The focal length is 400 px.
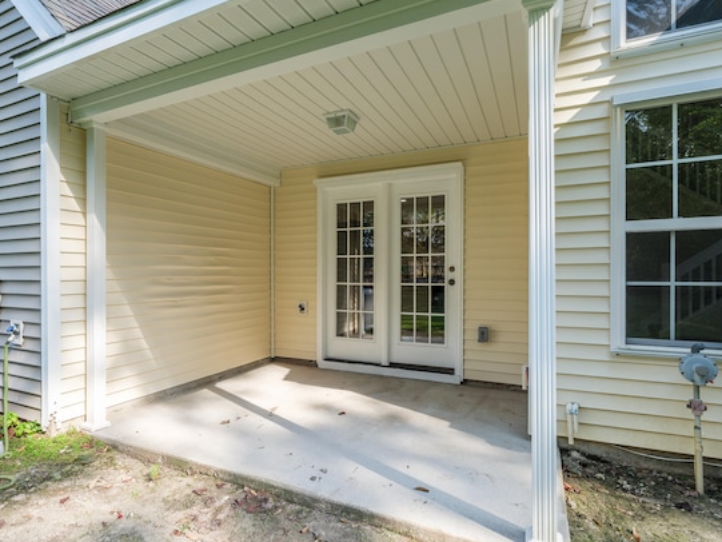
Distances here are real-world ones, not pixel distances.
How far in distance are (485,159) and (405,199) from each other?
94cm

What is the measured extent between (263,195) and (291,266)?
96cm

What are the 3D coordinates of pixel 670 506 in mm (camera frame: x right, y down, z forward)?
(1630, 1241, 2196)

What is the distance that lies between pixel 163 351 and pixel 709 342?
163 inches

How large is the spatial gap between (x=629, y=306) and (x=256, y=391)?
3158 millimetres

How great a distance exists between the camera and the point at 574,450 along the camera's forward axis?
2.75 meters

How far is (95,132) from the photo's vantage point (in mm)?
3003

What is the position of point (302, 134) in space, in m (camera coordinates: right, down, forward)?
(-0.57, -1.32, 3.80)

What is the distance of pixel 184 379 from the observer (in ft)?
12.8

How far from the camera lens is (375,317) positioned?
459cm

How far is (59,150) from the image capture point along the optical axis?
2.89 meters

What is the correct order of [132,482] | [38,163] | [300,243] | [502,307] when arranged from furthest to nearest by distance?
1. [300,243]
2. [502,307]
3. [38,163]
4. [132,482]

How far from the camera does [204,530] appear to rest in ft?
6.33

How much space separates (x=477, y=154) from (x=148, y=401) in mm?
3911

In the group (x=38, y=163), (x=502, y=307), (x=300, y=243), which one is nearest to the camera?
(x=38, y=163)

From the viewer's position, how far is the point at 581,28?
2658 millimetres

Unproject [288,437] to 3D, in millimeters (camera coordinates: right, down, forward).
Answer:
(-515, 1171, 2831)

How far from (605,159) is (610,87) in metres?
0.47

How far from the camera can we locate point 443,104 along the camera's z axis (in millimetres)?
3161

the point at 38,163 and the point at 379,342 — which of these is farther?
the point at 379,342

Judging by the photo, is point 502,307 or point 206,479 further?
point 502,307

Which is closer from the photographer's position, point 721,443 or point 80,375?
point 721,443

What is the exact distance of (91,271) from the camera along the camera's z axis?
9.87 ft
